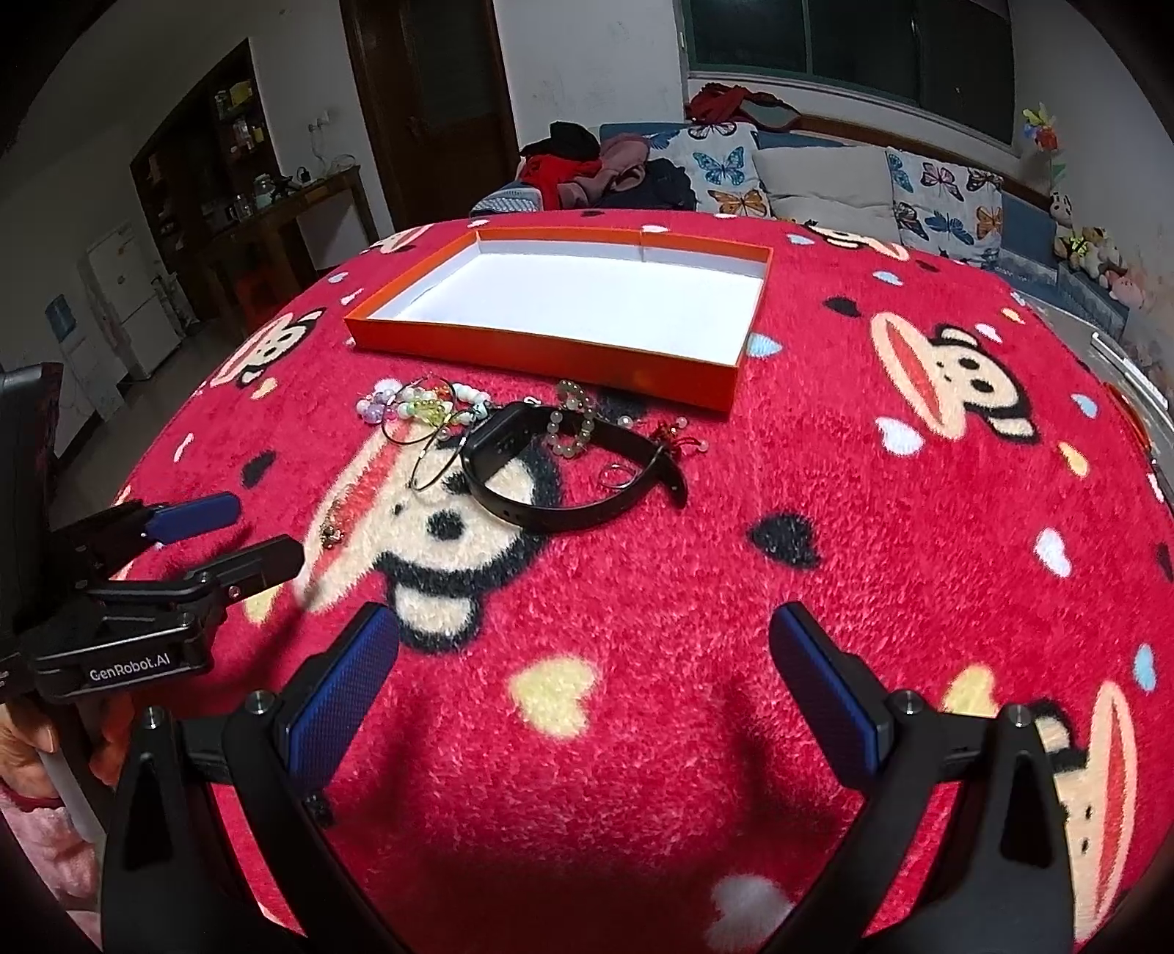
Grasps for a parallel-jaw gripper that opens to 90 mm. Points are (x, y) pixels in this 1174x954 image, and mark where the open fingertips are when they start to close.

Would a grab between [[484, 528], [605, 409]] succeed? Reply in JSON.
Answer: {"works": true}

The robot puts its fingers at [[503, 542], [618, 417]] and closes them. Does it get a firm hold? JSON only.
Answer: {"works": true}

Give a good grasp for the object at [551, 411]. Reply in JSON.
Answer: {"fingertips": [[496, 542], [635, 423]]}

